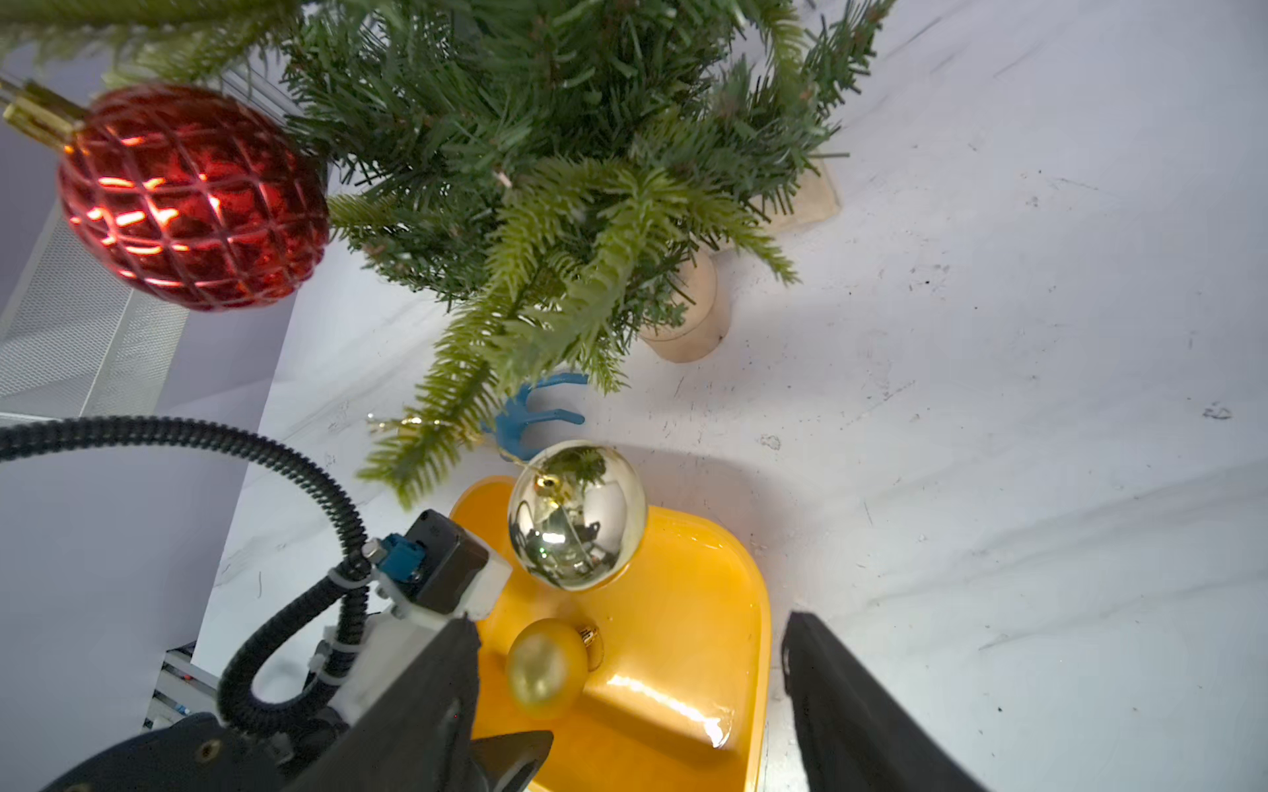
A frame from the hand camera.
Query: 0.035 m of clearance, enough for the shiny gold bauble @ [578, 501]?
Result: no
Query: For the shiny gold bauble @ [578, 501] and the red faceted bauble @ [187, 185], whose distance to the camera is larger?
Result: the shiny gold bauble
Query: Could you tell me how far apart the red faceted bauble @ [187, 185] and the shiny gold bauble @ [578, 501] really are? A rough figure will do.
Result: 6 in
